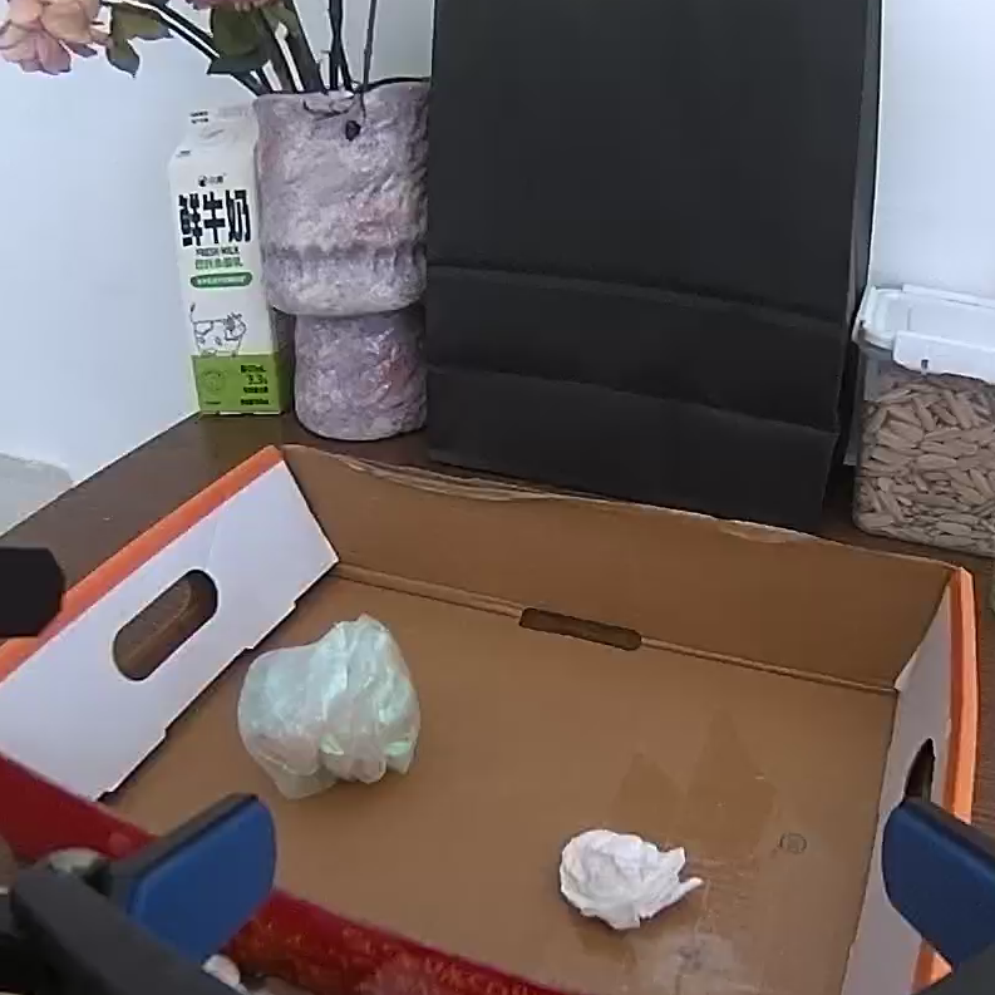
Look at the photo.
To grab the crumpled white paper ball from the side while staying clear of the crumpled pale-green plastic wad, approach from its right or left side, camera's view?
Answer:
right
If a vertical line is drawn on the image halfway between the crumpled white paper ball and the crumpled pale-green plastic wad, is the crumpled white paper ball to its left or right?
Answer:
right
